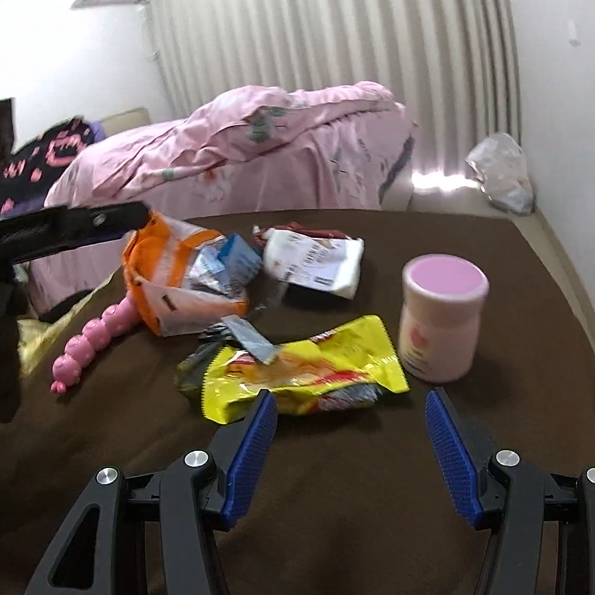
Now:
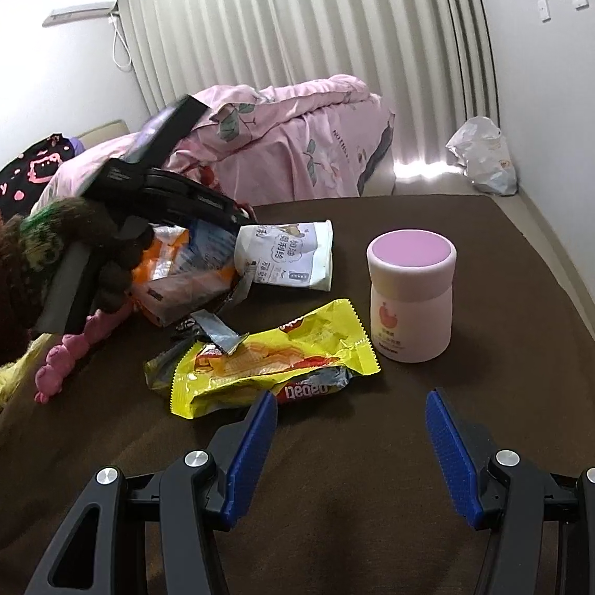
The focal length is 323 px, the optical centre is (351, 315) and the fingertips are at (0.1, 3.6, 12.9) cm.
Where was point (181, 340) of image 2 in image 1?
[211, 343]
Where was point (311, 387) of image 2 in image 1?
[344, 400]
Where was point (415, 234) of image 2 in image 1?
[450, 262]
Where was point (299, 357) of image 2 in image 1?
[329, 369]
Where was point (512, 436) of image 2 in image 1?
[518, 444]
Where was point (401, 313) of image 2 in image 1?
[430, 335]
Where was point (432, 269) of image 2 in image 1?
[464, 298]
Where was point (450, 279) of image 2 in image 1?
[479, 307]
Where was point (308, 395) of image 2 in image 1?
[341, 409]
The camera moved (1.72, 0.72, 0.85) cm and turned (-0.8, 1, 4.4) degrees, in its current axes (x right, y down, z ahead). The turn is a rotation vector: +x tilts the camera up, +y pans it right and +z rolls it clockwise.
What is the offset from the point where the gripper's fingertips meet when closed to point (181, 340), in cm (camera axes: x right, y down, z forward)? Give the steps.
Same point in image 1: (211, 343)
Lens distortion: too large to triangulate
Depth ≈ 21.4 cm
Right of the camera ≈ -12.5 cm
Down from the camera ≈ 1.9 cm
Offset = (right, down, depth) - fingertips = (-12.5, 1.9, 21.4) - (0.1, 3.6, 12.9) = (-12.6, -1.7, 8.5) cm
Would the fingertips close on that exact spot? no
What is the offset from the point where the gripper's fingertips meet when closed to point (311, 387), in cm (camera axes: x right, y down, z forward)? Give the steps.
Same point in image 1: (344, 400)
Lens distortion: small
With the camera's turn undone = (344, 400) rotated by (0.8, -1, -4.4) degrees = (345, 396)
Shift in x = 345 - 311 = 34 px
Pixels from centre = 345 - 351 = -6 px
Depth = (focal length · move right - pixels from centre · move ahead) / shift = (323 · 1.72 - (-6) · 0.85) / 34 = (555.56 - (-5.1)) / 34 = 560.66 / 34 = 16.5 cm
Right of the camera = (x - centre x) · depth / focal length = (311 - 351) · 16.5 / 323 = -2.0 cm
Down from the camera = (y - centre y) · depth / focal length = (387 - 315) · 16.5 / 323 = 3.7 cm
Offset = (right, down, depth) - fingertips = (-2.0, 3.7, 16.5) - (0.1, 3.6, 12.9) = (-2.1, 0.1, 3.6) cm
Would the fingertips close on that exact spot? no
